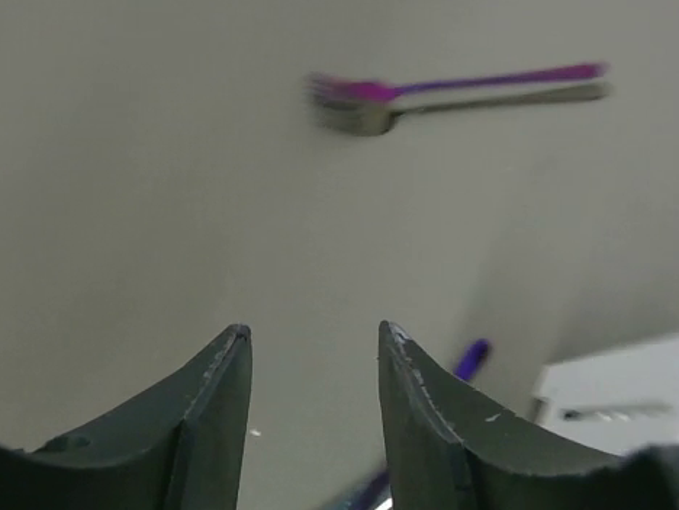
The depth of the spot at pixel [273, 288] is 327 mm.
The distance from the camera to the spot at pixel [295, 89] exceeds that to the spot at pixel [153, 374] by 70 mm.
Between the spot at pixel [659, 77] and the spot at pixel [128, 221], the one that lies farther from the camera is the spot at pixel [659, 77].
